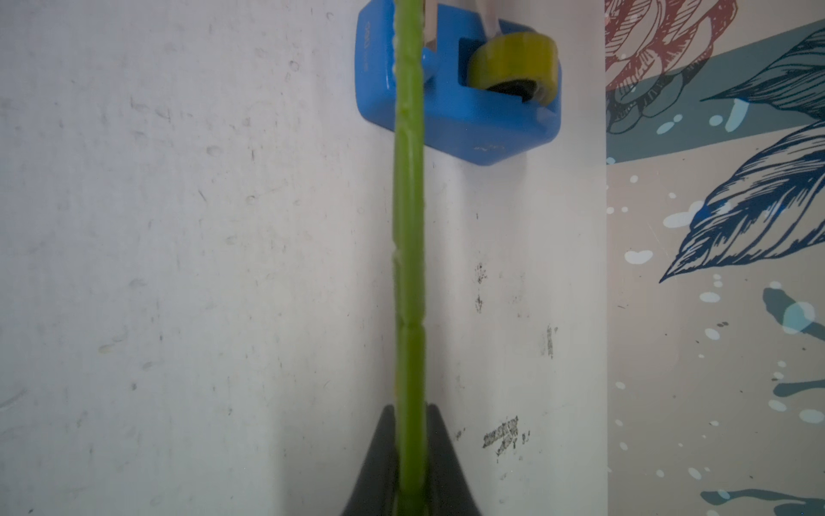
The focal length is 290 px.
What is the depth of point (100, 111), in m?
0.091
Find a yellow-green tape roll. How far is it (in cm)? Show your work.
Position in the image: (514, 65)
Opposite edges: (474, 52), (558, 74)
Apparent size = √((558 - 474)² + (74 - 52)²) = 87 px
Real size ≈ 4.2 cm
Distance = focal length × real size / apparent size = 290 × 4.2 / 87 = 14.0 cm
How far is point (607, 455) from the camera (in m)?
0.376
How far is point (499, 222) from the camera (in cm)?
22.1
